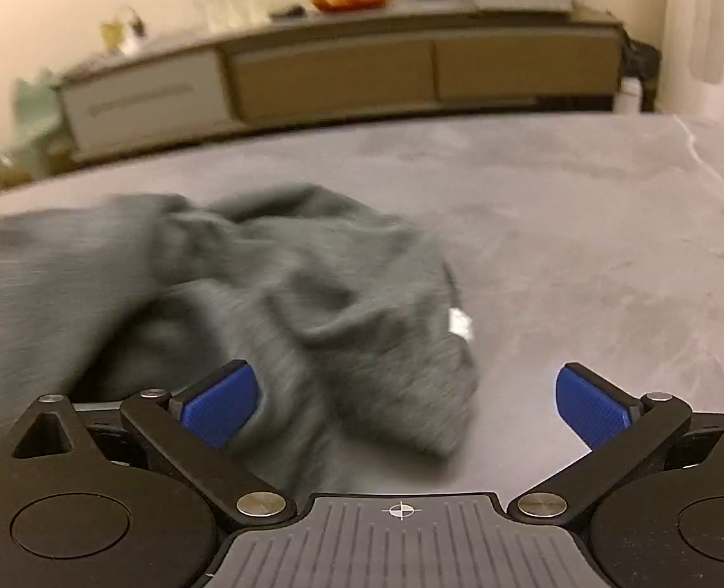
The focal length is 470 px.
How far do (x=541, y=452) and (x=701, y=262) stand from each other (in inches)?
6.62

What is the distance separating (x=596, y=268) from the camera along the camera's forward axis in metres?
0.241

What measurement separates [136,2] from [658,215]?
73.84 inches

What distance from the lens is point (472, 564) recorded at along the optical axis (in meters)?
0.051

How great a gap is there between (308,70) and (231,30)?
27.4cm

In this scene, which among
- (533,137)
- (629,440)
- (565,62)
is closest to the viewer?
(629,440)

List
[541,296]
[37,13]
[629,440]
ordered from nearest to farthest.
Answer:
[629,440] → [541,296] → [37,13]

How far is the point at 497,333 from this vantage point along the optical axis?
218 millimetres

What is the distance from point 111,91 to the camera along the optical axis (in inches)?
52.43

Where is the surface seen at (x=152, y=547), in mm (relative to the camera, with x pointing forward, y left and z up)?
(52, 28, -33)

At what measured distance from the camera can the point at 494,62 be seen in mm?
1151

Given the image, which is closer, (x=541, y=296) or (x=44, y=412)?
(x=44, y=412)

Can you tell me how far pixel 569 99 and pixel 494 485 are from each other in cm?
136.8

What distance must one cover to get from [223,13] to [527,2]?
888 mm

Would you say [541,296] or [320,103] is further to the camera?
[320,103]

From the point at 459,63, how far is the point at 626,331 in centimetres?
116.1

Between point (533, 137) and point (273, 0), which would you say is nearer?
point (533, 137)

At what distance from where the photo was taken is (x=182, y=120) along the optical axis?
1.390 metres

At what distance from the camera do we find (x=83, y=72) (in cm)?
129.7

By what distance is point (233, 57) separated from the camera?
122.8 centimetres

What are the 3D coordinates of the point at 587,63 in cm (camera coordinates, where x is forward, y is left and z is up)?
(110.1, -60.9, 63.1)

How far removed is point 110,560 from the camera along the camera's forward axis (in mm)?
48

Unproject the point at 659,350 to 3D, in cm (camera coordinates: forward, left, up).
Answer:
(19.4, -13.9, -2.8)
